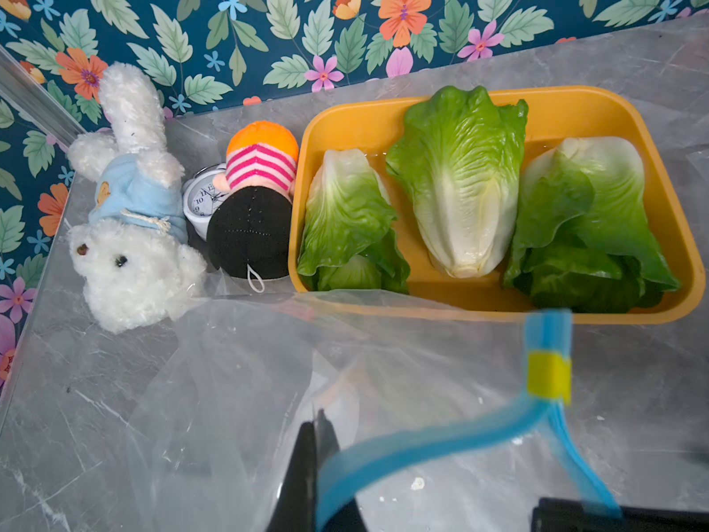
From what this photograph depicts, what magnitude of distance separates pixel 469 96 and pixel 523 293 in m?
0.203

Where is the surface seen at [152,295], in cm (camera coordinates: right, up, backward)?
(-22.0, -3.0, -29.9)

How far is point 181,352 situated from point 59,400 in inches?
6.39

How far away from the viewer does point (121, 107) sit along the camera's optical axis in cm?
33.2

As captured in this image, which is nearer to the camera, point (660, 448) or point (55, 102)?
point (660, 448)

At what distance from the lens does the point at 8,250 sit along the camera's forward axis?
39.6 cm

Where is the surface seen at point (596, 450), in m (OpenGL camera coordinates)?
(0.216, -0.157, -0.295)

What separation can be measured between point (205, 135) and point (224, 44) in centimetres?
12.7

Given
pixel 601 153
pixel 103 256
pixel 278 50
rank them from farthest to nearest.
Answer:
pixel 278 50, pixel 601 153, pixel 103 256

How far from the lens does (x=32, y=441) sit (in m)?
0.305

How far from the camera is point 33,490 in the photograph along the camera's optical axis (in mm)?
287

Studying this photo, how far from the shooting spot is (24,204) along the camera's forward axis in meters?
0.423

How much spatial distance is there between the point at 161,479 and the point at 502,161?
464 millimetres

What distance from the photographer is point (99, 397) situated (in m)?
0.321

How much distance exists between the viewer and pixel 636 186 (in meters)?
0.289

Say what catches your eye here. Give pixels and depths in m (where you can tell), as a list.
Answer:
- yellow slider (548, 374)
- small alarm clock (203, 202): 0.372 m
- yellow tray (600, 110): 0.359 m
- striped doll (255, 216): 0.299 m
- clear zipper bag (255, 390)

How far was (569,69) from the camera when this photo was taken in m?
0.473

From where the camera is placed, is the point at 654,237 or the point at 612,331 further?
the point at 612,331
